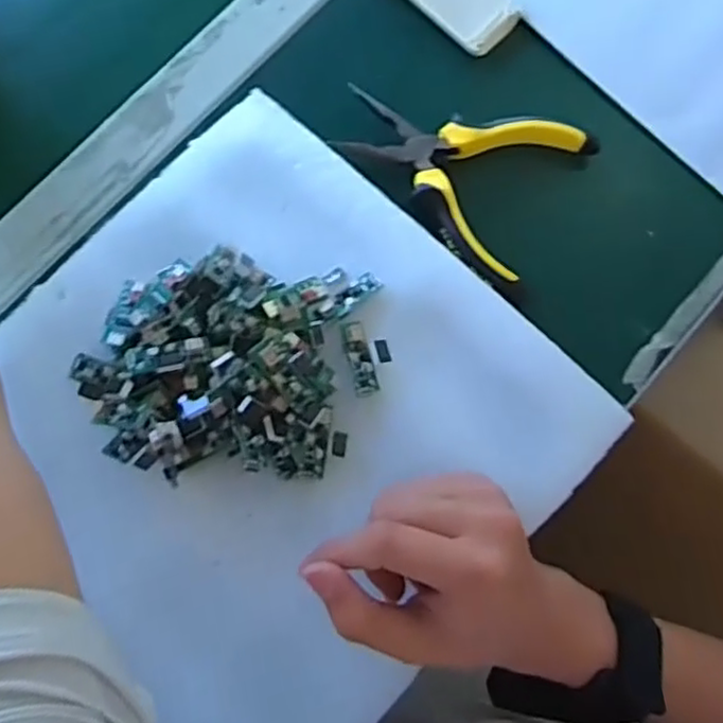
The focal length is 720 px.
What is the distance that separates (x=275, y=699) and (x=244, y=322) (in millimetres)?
180

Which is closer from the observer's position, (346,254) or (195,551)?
(195,551)

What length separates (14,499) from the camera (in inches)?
11.28

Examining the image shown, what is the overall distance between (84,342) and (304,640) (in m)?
0.188

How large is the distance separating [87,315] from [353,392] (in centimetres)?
14.6

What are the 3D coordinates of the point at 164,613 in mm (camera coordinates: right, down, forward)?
(-91, 116, 334)

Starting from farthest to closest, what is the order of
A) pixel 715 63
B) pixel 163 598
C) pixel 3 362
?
pixel 715 63 → pixel 3 362 → pixel 163 598

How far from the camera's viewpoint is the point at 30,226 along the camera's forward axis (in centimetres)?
42.0

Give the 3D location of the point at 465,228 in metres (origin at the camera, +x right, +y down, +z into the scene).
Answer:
(0.059, -0.076, 0.410)

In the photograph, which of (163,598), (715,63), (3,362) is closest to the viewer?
(163,598)

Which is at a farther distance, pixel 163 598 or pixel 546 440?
pixel 546 440

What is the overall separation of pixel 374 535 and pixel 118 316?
175mm

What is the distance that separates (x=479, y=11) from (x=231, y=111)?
0.548 ft

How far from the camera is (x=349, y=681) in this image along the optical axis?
13.88 inches

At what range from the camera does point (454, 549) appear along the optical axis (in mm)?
294

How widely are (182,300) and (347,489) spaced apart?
128 mm

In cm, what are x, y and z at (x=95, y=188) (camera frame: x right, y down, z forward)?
(-15.7, -10.2, 42.6)

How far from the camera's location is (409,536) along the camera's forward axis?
29.4cm

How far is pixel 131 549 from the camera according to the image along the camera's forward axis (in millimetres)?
337

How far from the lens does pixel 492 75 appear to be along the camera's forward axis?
0.444 m

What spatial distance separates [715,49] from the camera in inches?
17.70

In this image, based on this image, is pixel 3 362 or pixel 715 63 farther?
pixel 715 63

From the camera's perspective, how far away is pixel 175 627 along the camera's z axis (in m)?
0.334
